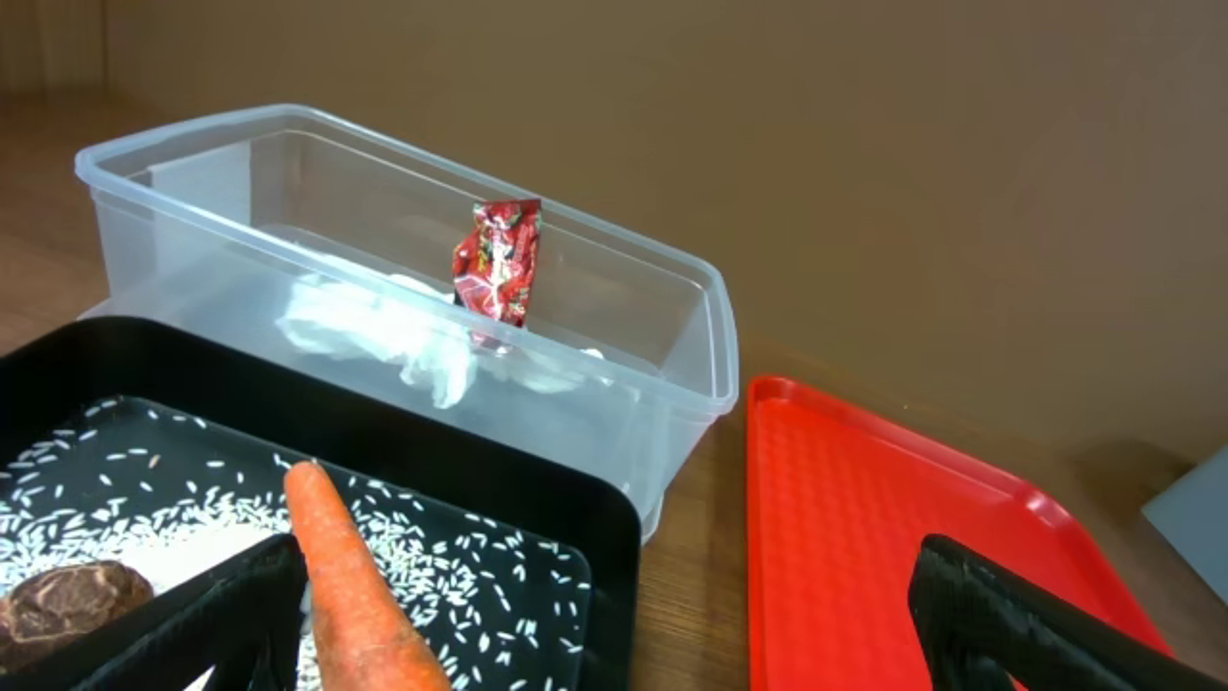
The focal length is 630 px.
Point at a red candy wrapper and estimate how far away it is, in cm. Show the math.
Pixel: (495, 252)
Opposite edges: (453, 253), (533, 263)
Size in pixels = √((533 - 453)² + (263 - 253)²) = 81 px
Actual size ≈ 5.1 cm
Distance = focal length · actual size / size in pixels = 630 · 5.1 / 81 = 39.7 cm
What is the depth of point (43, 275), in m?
0.36
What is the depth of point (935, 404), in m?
0.65
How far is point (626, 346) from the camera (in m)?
0.47
